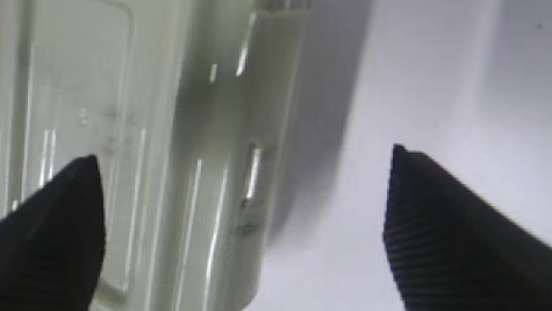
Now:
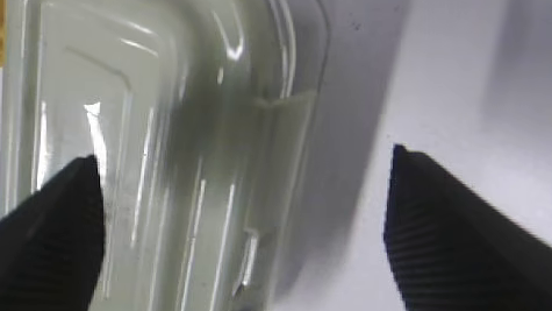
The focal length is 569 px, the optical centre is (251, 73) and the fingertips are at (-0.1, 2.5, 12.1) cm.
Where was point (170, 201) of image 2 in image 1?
[177, 121]
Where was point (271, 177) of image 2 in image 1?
[273, 91]
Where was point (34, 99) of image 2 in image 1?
[29, 49]
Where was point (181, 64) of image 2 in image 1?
out of view
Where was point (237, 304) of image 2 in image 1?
[242, 219]
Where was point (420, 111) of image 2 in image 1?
[401, 39]
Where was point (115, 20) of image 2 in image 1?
out of view
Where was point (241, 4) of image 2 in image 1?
out of view
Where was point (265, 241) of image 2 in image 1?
[267, 154]
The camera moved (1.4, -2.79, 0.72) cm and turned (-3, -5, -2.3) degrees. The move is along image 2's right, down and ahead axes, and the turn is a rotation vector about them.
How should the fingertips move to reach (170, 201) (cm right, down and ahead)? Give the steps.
Same point in image 1: (177, 121)
Lens distortion: small
Corrected for the turn = (177, 121) rotated by (3, 5, 2.3) degrees = (226, 89)
Shift in y = 89 − 201 = -112 px
Pixels from centre = 89 − 73 = 16 px
Depth = (focal length × move down − pixels from centre × move ahead) ÷ shift = (569 × (-2.79) − 16 × 0.72) ÷ (-112) = (-1587.51 − 11.52) ÷ (-112) = -1599.03 ÷ (-112) = 14.3 cm
Right of the camera = (x − centre x) × depth ÷ focal length = (170 − 251) × 14.3 ÷ 569 = -2.0 cm
Down from the camera = (y − centre y) × depth ÷ focal length = (201 − 73) × 14.3 ÷ 569 = 3.2 cm
From the fingertips = (right, down, depth) − fingertips = (-2.0, 3.2, 14.3) − (-0.1, 2.5, 12.1) = (-1.9, 0.7, 2.2) cm
If I closed now, would that point be between the fingertips? no
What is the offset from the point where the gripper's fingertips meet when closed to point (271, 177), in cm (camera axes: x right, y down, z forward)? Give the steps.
Same point in image 1: (273, 91)
Lens distortion: small
Corrected for the turn = (273, 91) rotated by (3, 5, 2.3) degrees = (323, 63)
Shift in y = 63 − 177 = -114 px
Pixels from centre = 63 − 73 = -10 px
Depth = (focal length × move down − pixels from centre × move ahead) ÷ shift = (569 × (-2.79) − (-10) × 0.72) ÷ (-114) = (-1587.51 − (-7.2)) ÷ (-114) = -1580.31 ÷ (-114) = 13.9 cm
Right of the camera = (x − centre x) × depth ÷ focal length = (271 − 251) × 13.9 ÷ 569 = 0.5 cm
Down from the camera = (y − centre y) × depth ÷ focal length = (177 − 73) × 13.9 ÷ 569 = 2.5 cm
From the fingertips = (right, down, depth) − fingertips = (0.5, 2.5, 13.9) − (-0.1, 2.5, 12.1) = (0.6, 0.0, 1.8) cm
If I closed now, would that point be between the fingertips? no
